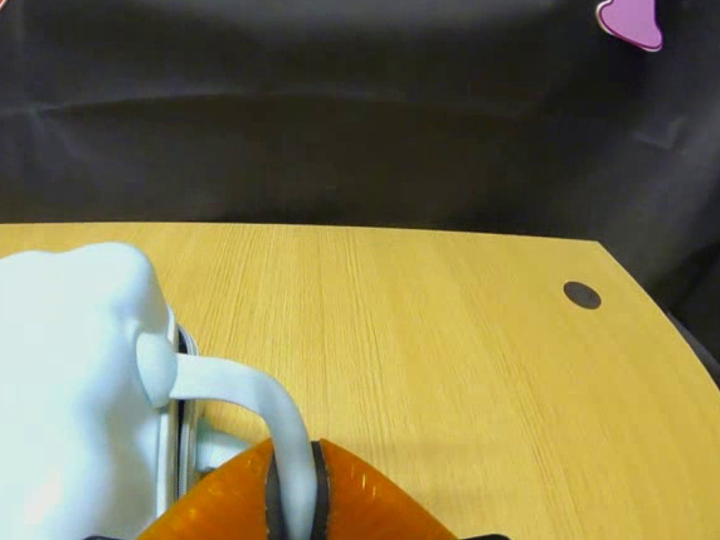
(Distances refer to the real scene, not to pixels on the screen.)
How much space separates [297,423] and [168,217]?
1.358 feet

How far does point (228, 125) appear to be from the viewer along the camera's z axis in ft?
1.272

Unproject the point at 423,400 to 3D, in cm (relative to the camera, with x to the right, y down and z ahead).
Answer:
(5.1, 11.3, 29.0)

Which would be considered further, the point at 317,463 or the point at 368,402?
the point at 368,402

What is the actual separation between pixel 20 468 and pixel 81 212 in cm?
45.5

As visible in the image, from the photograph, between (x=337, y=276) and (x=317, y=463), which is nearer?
(x=317, y=463)

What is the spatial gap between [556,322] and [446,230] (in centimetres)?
20.2

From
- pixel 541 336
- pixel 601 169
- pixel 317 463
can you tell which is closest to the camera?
pixel 317 463

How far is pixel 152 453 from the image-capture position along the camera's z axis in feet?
0.389

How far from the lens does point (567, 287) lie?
0.443 m

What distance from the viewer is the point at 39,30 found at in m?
0.261

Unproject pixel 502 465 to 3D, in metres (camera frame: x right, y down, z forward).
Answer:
(0.109, 0.157, 0.245)

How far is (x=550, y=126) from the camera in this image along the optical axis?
0.427 metres

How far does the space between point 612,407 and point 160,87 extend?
57.5cm

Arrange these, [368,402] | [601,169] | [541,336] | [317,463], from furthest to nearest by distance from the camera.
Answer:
[601,169] > [541,336] > [368,402] > [317,463]

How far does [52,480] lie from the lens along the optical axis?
80 mm

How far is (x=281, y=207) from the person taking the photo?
1.523 ft

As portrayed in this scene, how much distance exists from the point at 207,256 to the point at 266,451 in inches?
13.02

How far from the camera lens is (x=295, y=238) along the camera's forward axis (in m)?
0.459

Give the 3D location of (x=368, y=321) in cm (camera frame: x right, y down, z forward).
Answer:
(0.8, 5.3, 35.8)

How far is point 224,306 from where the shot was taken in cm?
35.0

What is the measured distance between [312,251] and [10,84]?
0.456 m

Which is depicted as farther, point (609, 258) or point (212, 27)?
point (609, 258)
